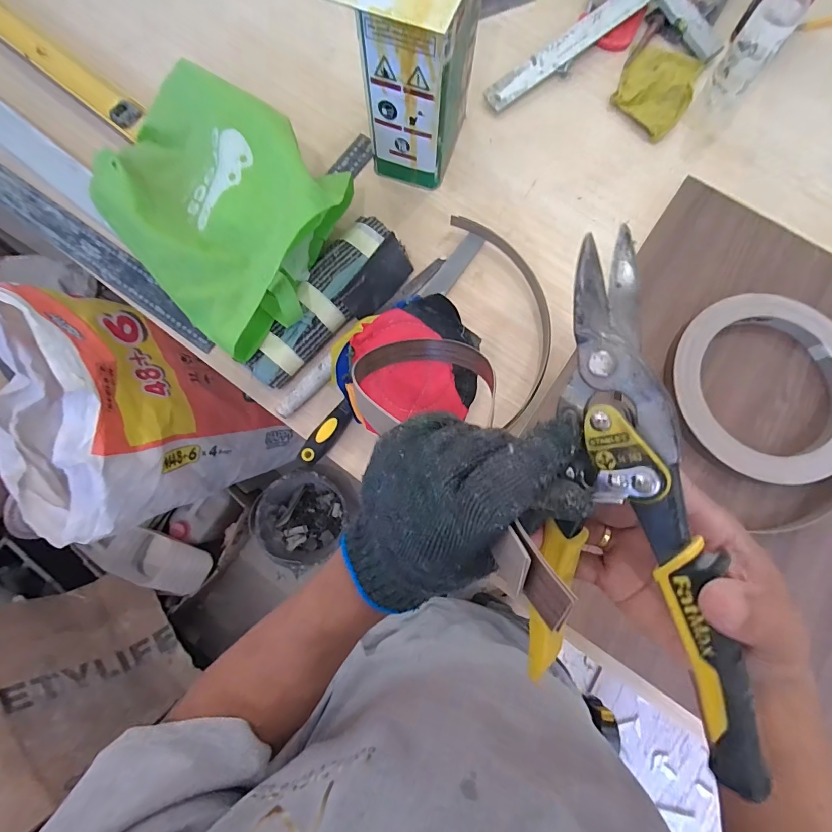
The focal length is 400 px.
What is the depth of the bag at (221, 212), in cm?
50.3
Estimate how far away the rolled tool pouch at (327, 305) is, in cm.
53.0
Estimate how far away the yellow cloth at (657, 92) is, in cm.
62.4
